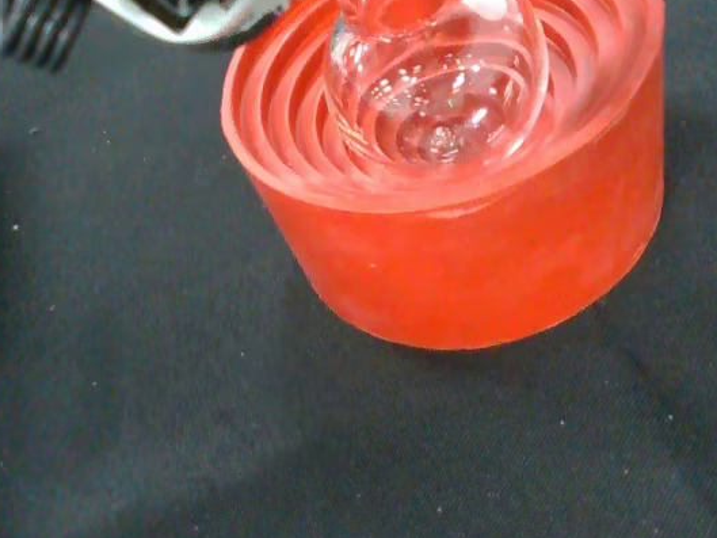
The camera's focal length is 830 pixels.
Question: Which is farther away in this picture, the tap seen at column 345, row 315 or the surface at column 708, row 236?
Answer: not in view

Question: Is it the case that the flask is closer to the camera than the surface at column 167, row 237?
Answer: yes

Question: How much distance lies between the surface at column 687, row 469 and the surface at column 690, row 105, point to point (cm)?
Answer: 9.9 centimetres

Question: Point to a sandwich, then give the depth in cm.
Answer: sandwich not found

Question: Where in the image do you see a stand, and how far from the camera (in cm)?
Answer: column 458, row 203, 14.9 centimetres

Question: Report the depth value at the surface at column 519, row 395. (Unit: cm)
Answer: 17.6 centimetres

